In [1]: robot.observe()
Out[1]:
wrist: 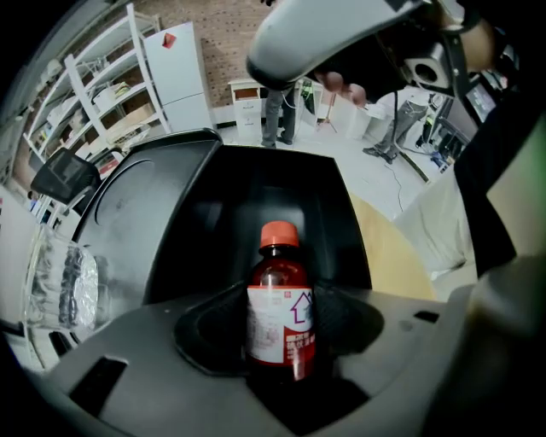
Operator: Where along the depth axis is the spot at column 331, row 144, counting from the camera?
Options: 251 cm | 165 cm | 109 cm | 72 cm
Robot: 165 cm
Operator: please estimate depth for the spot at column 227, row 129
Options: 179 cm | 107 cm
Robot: 179 cm
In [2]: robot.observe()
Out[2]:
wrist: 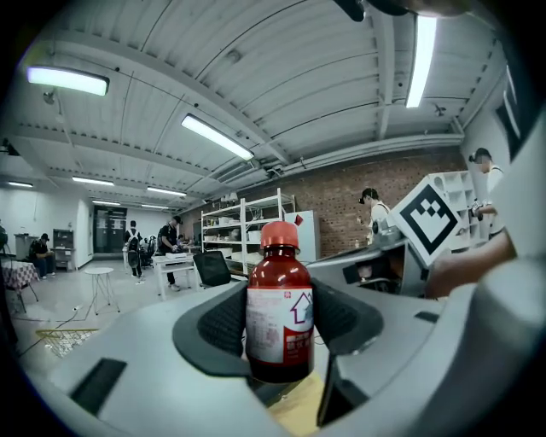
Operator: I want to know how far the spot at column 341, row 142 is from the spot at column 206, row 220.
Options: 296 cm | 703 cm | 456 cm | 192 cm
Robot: 456 cm
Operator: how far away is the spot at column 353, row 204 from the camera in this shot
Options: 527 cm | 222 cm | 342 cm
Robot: 222 cm
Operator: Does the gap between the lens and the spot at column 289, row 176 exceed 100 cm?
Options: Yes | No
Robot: Yes
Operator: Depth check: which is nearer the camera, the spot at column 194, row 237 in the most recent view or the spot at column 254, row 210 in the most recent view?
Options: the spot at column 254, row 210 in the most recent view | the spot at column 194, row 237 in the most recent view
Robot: the spot at column 254, row 210 in the most recent view
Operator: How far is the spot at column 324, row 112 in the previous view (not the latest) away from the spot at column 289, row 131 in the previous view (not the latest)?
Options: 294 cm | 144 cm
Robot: 144 cm
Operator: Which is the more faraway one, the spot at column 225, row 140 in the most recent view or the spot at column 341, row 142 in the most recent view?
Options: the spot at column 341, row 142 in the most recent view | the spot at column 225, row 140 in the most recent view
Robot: the spot at column 341, row 142 in the most recent view
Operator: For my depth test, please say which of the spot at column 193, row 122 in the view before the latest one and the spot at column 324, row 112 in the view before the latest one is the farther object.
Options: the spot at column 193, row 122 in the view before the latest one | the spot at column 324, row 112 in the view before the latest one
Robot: the spot at column 324, row 112 in the view before the latest one
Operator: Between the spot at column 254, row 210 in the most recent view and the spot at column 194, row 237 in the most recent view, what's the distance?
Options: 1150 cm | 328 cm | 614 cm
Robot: 328 cm
